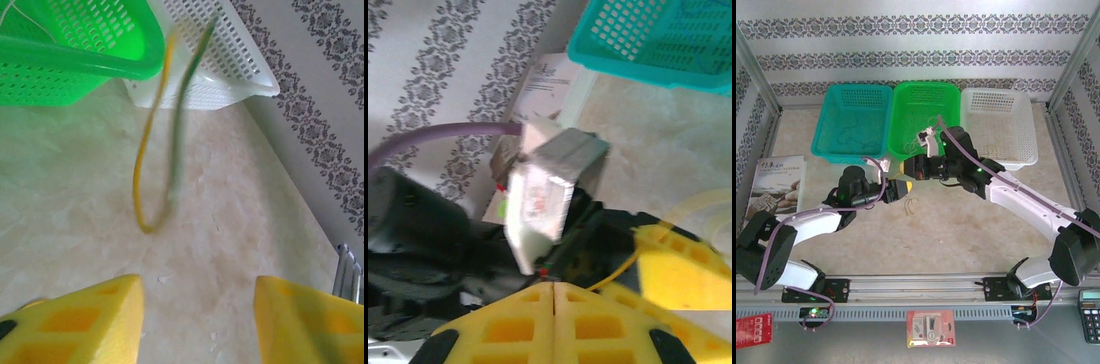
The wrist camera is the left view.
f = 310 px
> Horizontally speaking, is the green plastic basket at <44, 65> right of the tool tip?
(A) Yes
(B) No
(B) No
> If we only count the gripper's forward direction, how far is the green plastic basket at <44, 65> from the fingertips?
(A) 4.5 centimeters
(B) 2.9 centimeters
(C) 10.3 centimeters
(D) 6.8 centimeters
(C) 10.3 centimeters
